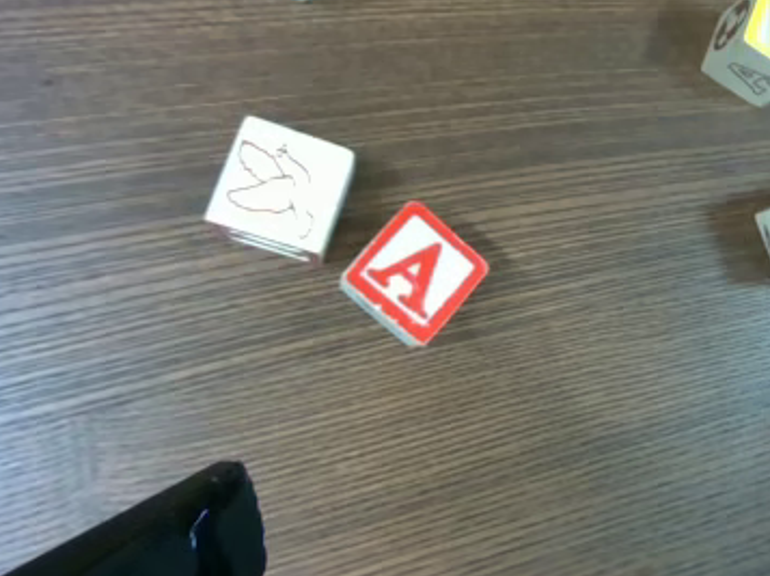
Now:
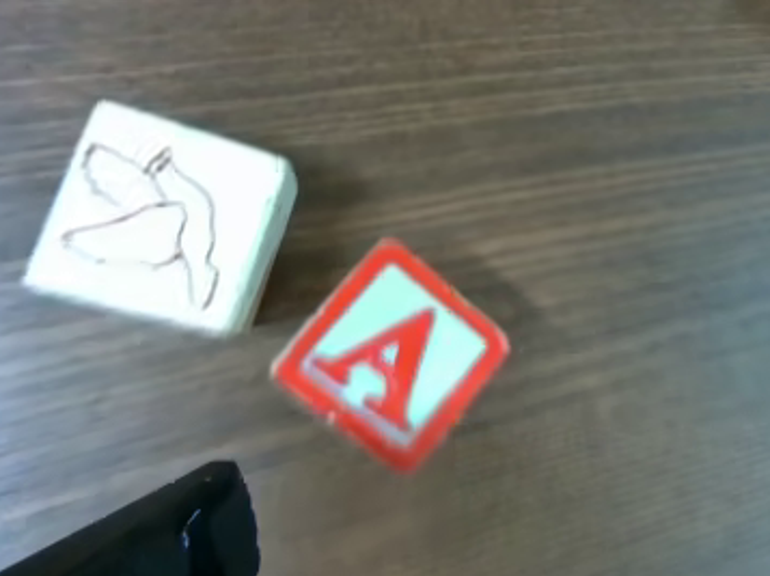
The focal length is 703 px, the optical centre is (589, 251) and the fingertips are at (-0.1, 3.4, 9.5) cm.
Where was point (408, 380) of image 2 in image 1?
[425, 285]
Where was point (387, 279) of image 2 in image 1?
[413, 224]
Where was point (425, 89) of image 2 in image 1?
[435, 112]
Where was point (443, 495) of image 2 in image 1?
[445, 381]
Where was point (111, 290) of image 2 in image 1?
[252, 225]
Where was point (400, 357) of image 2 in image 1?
[420, 271]
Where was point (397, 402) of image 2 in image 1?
[418, 298]
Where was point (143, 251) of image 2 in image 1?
[270, 204]
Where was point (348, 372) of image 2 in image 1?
[389, 278]
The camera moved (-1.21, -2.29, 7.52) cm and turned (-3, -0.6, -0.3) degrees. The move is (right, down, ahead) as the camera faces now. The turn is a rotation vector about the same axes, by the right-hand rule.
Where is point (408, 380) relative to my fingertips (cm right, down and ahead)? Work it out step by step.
In image 1: (425, 285)
Lens distortion: small
With the camera's turn undone = (425, 285) rotated by (3, 0.6, 0.3) degrees = (433, 247)
Shift in y = 247 − 380 = -133 px
Pixels from centre = 247 − 251 = -4 px
Depth = (focal length × move down − pixels from centre × move ahead) ÷ shift = (703 × (-2.29) − (-4) × 7.52) ÷ (-133) = (-1609.87 − (-30.08)) ÷ (-133) = -1579.79 ÷ (-133) = 11.9 cm
Right of the camera = (x − centre x) × depth ÷ focal length = (408 − 589) × 11.9 ÷ 703 = -3.1 cm
Down from the camera = (y − centre y) × depth ÷ focal length = (380 − 251) × 11.9 ÷ 703 = 2.2 cm
From the fingertips = (right, down, depth) − fingertips = (-3.1, 2.2, 11.9) − (-0.1, 3.4, 9.5) = (-3.0, -1.2, 2.4) cm
Between the fingers? no
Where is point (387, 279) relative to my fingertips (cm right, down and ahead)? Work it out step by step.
In image 1: (413, 224)
Lens distortion: small
With the camera's turn undone = (413, 224) rotated by (3, 0.6, 0.3) degrees = (420, 186)
Shift in y = 186 − 279 = -93 px
Pixels from centre = 186 − 251 = -65 px
Depth = (focal length × move down − pixels from centre × move ahead) ÷ shift = (703 × (-2.29) − (-65) × 7.52) ÷ (-93) = (-1609.87 − (-488.8)) ÷ (-93) = -1121.07 ÷ (-93) = 12.1 cm
Right of the camera = (x − centre x) × depth ÷ focal length = (387 − 589) × 12.1 ÷ 703 = -3.5 cm
Down from the camera = (y − centre y) × depth ÷ focal length = (279 − 251) × 12.1 ÷ 703 = 0.5 cm
From the fingertips = (right, down, depth) − fingertips = (-3.5, 0.5, 12.1) − (-0.1, 3.4, 9.5) = (-3.4, -2.9, 2.6) cm
Between the fingers? no
